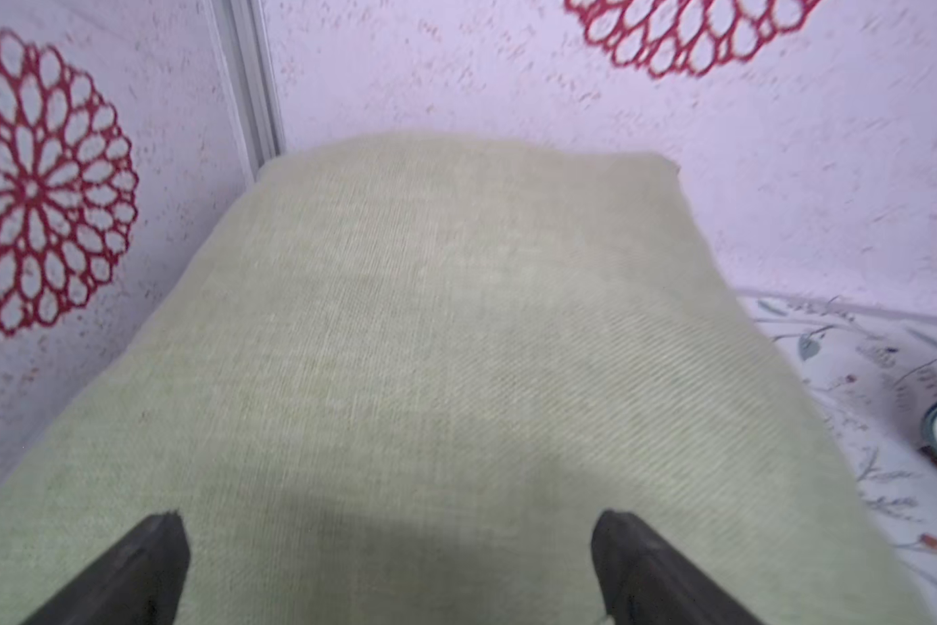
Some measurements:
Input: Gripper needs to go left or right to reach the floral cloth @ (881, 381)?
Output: right
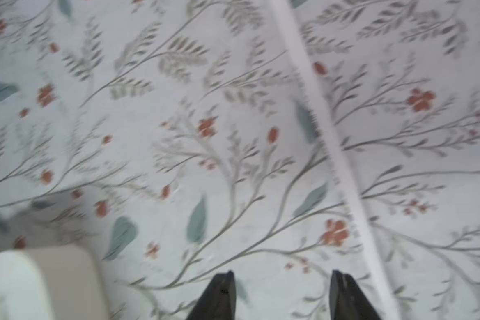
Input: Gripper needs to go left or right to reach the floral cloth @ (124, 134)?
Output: left
